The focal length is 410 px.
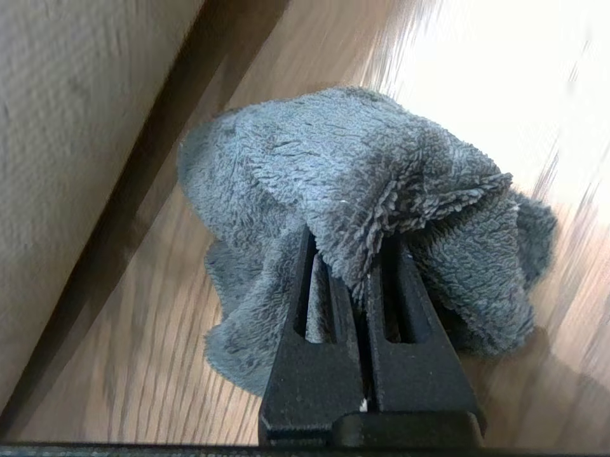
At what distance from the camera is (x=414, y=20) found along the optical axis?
14.0 cm

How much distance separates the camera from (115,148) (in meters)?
0.178

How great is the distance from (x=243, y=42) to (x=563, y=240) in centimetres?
14.5

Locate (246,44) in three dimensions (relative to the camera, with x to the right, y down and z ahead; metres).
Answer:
(-0.025, -0.078, 0.176)

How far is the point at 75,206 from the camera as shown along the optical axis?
0.610ft

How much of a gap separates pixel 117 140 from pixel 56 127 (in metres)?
0.029

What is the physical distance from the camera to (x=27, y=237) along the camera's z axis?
17.5 centimetres

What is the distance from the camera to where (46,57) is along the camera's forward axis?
0.130m

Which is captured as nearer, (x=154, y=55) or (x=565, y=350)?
(x=565, y=350)

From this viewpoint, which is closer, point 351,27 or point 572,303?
point 572,303

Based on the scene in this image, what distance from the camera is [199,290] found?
21.5 cm

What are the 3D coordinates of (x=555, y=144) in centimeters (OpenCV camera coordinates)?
(7.7, -2.6, 12.3)

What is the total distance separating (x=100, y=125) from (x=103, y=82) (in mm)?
19

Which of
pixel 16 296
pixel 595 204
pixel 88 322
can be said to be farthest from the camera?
pixel 88 322

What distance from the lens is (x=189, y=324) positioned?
0.221 metres

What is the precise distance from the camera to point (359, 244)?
0.098 m

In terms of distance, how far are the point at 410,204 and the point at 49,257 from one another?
0.175 metres
